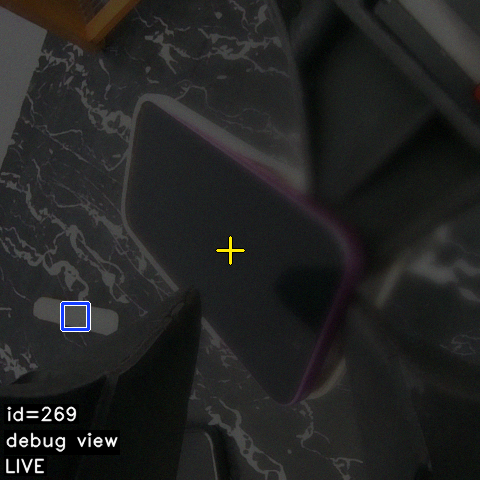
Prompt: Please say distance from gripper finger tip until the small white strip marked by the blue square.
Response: Something like 34.9 cm.

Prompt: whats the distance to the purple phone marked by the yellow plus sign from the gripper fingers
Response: That's about 2.5 cm.

